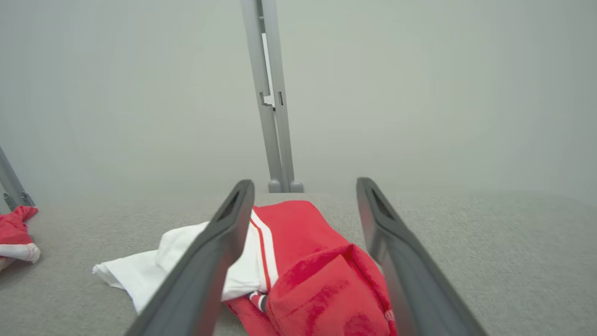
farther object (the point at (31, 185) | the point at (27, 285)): The point at (31, 185)
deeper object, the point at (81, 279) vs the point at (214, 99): The point at (214, 99)
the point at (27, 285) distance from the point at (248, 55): 23 inches
